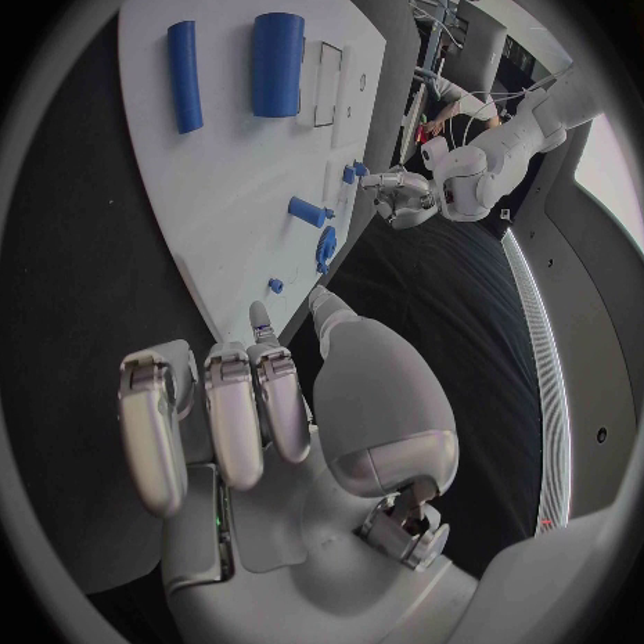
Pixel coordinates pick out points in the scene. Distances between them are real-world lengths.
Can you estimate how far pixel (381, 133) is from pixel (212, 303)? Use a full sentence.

The estimated distance from pixel (381, 133) to pixel (212, 303) is 53.5 cm.

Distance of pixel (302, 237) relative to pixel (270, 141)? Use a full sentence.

The actual distance between pixel (270, 141) and pixel (302, 237) is close to 11.8 cm.

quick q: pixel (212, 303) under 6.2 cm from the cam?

No.

